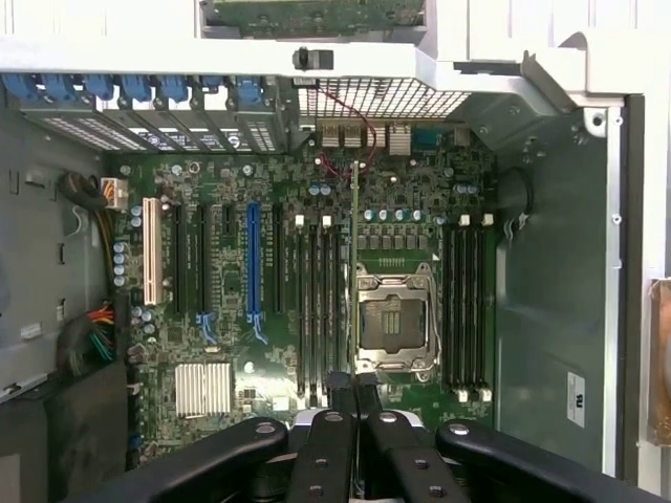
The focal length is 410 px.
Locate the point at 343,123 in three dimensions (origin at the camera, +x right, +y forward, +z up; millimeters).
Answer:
(7, 322, 104)

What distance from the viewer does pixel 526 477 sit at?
8.3 cm

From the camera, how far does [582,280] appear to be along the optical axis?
23.5 cm

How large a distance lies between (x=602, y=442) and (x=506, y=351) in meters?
0.131

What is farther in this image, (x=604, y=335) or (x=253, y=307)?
(x=253, y=307)

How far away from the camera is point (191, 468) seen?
0.265ft

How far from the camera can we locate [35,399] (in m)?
0.228

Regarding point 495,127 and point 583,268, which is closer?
point 583,268

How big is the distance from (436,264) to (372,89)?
0.162 m

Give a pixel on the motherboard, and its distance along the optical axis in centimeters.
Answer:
[274,347], 34.8 centimeters

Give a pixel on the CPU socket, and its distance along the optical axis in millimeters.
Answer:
(395, 326), 351 millimeters

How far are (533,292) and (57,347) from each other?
1.096ft

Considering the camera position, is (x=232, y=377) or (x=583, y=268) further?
(x=232, y=377)

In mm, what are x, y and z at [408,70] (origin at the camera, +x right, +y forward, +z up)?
(36, 199, 90)

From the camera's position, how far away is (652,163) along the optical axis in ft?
1.247

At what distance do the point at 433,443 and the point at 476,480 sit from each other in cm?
1.2

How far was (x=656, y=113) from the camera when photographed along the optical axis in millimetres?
381

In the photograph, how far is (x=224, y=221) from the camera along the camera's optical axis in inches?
13.23

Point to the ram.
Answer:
(355, 263)

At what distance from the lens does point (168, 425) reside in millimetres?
345
